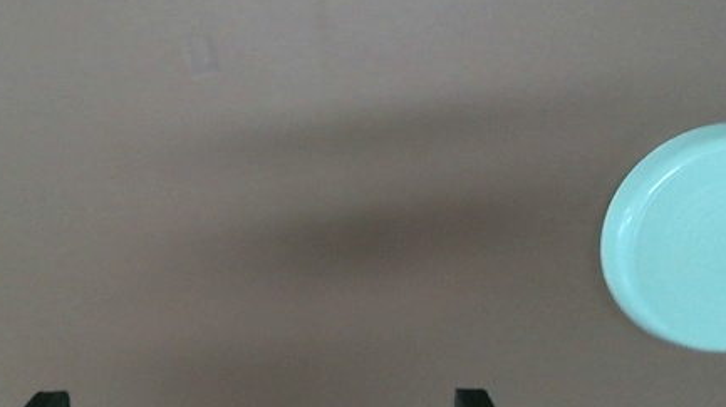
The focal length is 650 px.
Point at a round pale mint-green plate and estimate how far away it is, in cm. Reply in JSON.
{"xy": [718, 240], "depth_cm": 48.2}
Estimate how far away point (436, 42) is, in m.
0.483
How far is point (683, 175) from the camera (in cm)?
47.2
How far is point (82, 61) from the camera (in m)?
0.508
